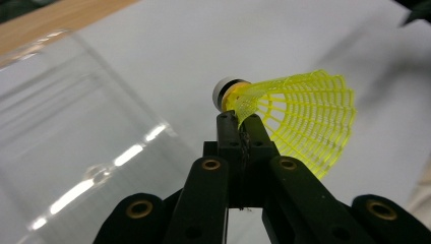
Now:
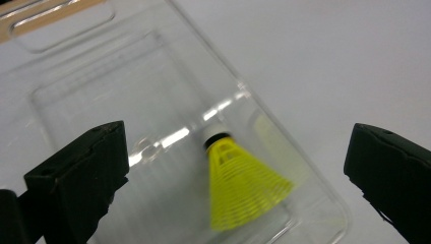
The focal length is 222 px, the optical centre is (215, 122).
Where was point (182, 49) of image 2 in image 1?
[118, 87]
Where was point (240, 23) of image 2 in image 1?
[166, 61]
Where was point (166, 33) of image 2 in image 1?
[102, 74]
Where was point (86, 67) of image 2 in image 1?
[30, 111]
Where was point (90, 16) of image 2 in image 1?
[27, 63]
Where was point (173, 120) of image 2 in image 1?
[117, 148]
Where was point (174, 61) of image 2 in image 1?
[112, 98]
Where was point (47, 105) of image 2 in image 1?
out of view
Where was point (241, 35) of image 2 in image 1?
[167, 70]
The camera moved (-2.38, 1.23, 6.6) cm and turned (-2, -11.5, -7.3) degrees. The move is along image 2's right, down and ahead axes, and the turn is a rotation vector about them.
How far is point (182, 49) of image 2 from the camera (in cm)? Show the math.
Same point in image 1: (118, 87)
Lens distortion: small
With the camera's turn undone = (118, 87) rotated by (2, 11.5, 7.3) degrees = (172, 73)
Disparity in y = 73 − 49 = 24 px
Pixels from centre = 73 − 122 = -49 px
Depth = (focal length × move down − pixels from centre × move ahead) ÷ disparity = (222 × 1.23 − (-49) × 6.6) ÷ 24 = (273.06 − (-323.4)) ÷ 24 = 596.46 ÷ 24 = 24.9 cm
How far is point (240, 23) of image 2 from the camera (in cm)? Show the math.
Same point in image 1: (166, 61)
Lens distortion: small
With the camera's turn undone = (166, 61) rotated by (2, 11.5, 7.3) degrees = (219, 51)
Disparity in y = 51 − 23 = 28 px
Pixels from centre = 51 − 122 = -71 px
Depth = (focal length × move down − pixels from centre × move ahead) ÷ disparity = (222 × 1.23 − (-71) × 6.6) ÷ 28 = (273.06 − (-468.6)) ÷ 28 = 741.66 ÷ 28 = 26.5 cm
